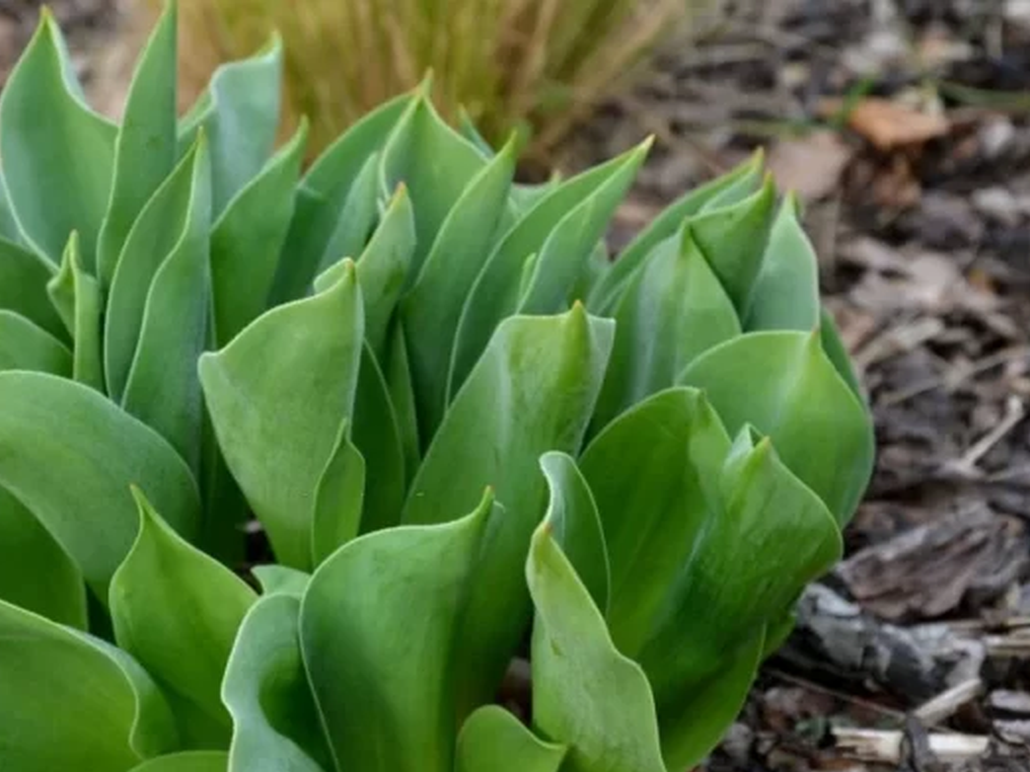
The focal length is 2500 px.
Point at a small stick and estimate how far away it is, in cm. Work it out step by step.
Pixel: (892, 745)
Edge pixels: (835, 741), (989, 749)
Span in the image = √((989 − 835)² + (749 − 741)²) = 154 px
Physical span ≈ 4.1 cm
Distance = focal length × physical span ÷ span in the image = 2500 × 4.1 ÷ 154 = 66.6 cm
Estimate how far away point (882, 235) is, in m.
0.930
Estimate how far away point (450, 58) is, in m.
0.926
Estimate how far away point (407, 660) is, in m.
0.554
